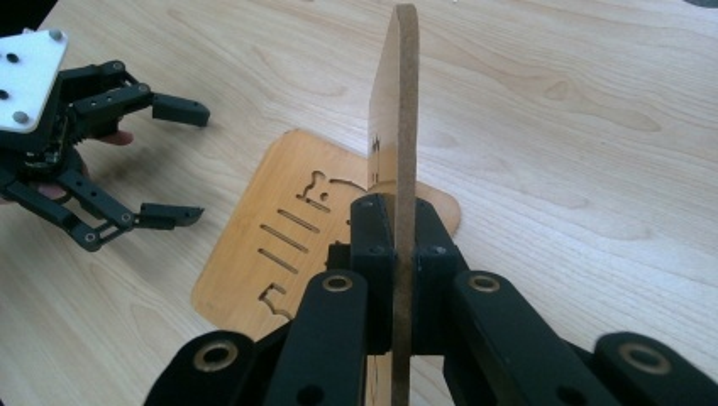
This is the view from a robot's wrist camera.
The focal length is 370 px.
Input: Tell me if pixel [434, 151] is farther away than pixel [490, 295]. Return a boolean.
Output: true
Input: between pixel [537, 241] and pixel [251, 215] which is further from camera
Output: pixel [251, 215]
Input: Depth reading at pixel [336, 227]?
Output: 240 mm
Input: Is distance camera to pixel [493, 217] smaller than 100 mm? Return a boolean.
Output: false
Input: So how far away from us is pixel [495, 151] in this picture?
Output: 230 mm
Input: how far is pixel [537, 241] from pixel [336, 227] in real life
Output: 121 mm
